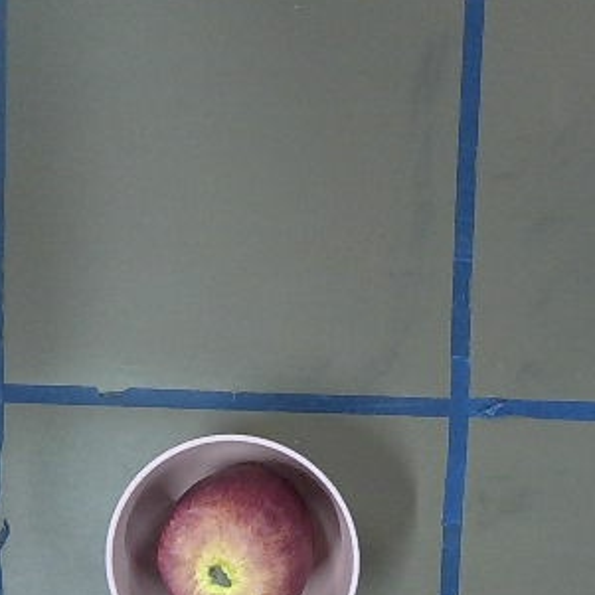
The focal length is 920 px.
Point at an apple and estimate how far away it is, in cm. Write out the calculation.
Location: (236, 538)
Endpoints: (170, 594), (305, 504)
Size in the image = √((305 - 170)² + (594 - 504)²) = 162 px
True size ≈ 7.5 cm
Depth = focal length · true size / size in the image = 920 · 7.5 / 162 = 42.6 cm
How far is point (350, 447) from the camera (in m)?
0.48
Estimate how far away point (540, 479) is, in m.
0.48
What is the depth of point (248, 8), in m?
0.46
